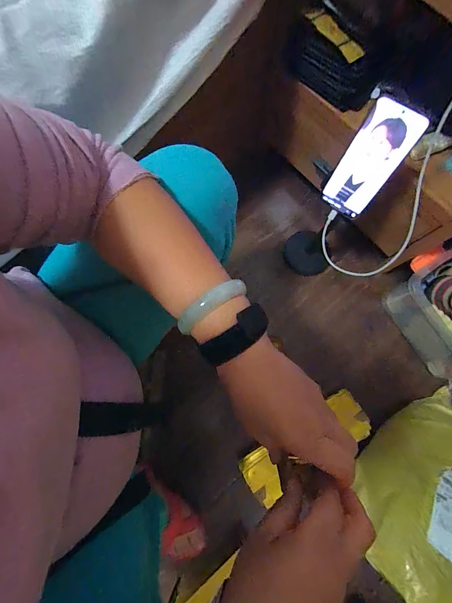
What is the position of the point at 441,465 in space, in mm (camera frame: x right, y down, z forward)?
(376, 285, 487)

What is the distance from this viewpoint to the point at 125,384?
13.30 inches

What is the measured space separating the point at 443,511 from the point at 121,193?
638 millimetres

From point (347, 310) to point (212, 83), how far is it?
530mm

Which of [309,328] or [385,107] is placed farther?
[309,328]

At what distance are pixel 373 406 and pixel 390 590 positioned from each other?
35.5cm

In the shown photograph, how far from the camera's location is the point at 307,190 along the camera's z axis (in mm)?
737

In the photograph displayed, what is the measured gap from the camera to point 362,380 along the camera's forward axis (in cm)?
62.5

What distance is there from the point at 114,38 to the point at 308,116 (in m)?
0.367

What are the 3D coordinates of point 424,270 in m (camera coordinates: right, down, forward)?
(0.397, -0.061, 0.559)

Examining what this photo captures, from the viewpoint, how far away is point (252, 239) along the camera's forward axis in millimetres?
719

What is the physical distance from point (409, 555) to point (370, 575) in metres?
0.216

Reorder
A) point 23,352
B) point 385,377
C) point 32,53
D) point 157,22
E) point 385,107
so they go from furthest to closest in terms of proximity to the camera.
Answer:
point 385,377 > point 385,107 > point 157,22 > point 32,53 > point 23,352

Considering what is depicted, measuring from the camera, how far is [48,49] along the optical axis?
0.289m

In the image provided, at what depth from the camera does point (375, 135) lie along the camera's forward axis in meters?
0.393

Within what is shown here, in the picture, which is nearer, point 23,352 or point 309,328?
point 23,352

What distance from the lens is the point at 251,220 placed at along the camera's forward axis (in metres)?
0.705

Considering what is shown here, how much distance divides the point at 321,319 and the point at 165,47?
0.579m

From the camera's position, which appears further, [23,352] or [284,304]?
[284,304]

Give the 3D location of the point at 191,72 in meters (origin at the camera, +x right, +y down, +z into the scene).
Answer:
(-0.047, -0.317, 0.388)

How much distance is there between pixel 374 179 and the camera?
42.6 centimetres

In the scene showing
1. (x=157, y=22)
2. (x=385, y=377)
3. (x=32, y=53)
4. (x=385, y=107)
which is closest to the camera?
(x=32, y=53)

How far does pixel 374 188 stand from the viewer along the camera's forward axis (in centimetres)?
43.4
